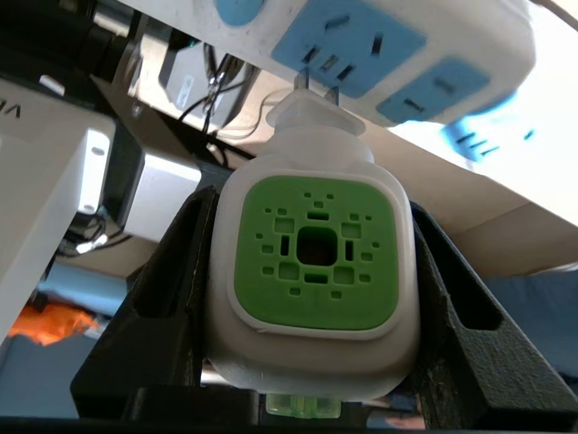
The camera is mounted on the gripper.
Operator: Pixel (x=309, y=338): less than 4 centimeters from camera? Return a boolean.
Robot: false
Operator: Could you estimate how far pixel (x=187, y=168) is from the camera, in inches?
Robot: 13.4 inches
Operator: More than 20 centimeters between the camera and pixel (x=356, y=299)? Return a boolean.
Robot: false
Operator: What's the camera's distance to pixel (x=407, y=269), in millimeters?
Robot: 90 millimeters
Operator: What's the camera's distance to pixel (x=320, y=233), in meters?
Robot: 0.092 meters
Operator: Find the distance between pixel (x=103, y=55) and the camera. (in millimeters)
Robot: 370 millimeters
